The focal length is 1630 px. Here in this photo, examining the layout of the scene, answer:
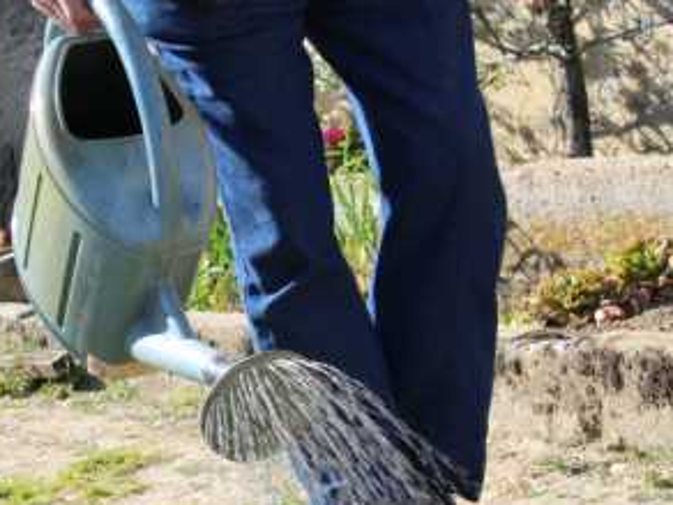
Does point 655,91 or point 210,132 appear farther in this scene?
point 655,91

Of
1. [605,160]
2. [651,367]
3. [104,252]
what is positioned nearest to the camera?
[104,252]

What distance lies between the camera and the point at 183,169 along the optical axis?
6.89 feet

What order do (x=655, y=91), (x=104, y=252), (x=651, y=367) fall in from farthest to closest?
1. (x=655, y=91)
2. (x=651, y=367)
3. (x=104, y=252)

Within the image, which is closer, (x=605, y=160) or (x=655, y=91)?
(x=605, y=160)

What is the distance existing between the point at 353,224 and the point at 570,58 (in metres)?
1.48

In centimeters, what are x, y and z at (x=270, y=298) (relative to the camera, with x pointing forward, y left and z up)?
(228, 9, -6)

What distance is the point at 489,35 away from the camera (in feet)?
20.1

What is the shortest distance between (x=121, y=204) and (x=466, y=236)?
545 mm

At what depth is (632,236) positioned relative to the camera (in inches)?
164

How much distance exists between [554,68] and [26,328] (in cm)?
231

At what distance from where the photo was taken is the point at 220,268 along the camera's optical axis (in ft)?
16.9

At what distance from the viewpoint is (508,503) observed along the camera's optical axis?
293cm

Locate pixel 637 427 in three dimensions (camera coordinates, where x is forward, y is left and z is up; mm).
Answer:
(3144, -579, -338)

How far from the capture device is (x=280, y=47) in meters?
2.29

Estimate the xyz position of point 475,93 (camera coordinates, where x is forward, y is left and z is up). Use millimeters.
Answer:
(2409, -205, 233)

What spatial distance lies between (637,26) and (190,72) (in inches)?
156

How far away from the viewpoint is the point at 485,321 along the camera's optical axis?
7.92 feet

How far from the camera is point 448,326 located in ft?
7.81

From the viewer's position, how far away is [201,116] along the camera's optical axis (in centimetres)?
228

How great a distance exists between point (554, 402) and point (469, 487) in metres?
0.90

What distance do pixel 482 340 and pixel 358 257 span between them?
2.34 meters

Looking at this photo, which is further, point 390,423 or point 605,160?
point 605,160
